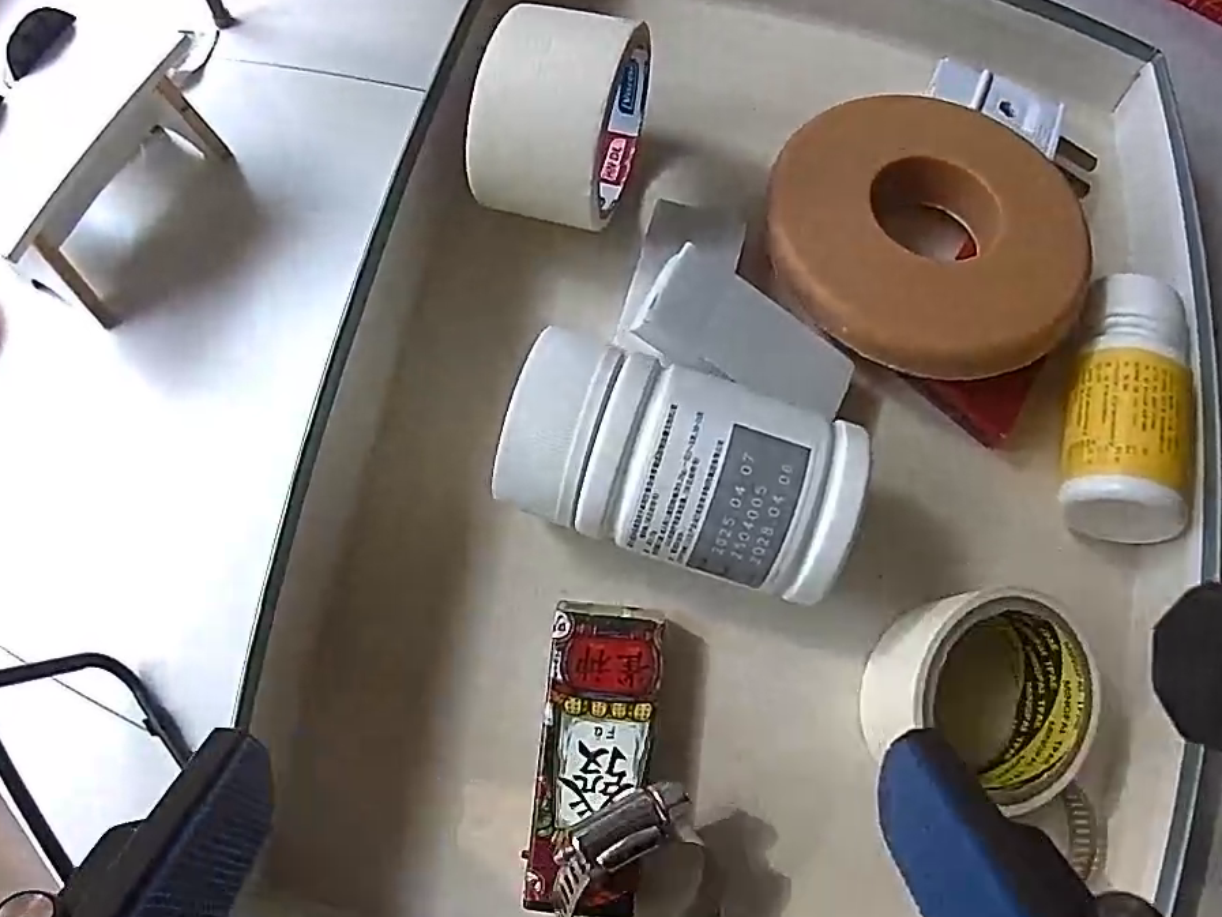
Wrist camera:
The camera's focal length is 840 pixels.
which way does the white bottle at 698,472 move in the image to get to the small tape roll at 561,83, up or down?
up
The masking tape roll at 985,668 doesn't move. Which way, right or left, does the white bottle need to travel in the image to reach it?
right
Given that the masking tape roll at 985,668 won't move, must the small tape roll at 561,83 go left or right to reach it?
right
Is the white bottle under 2 cm wide? (Y/N)
N
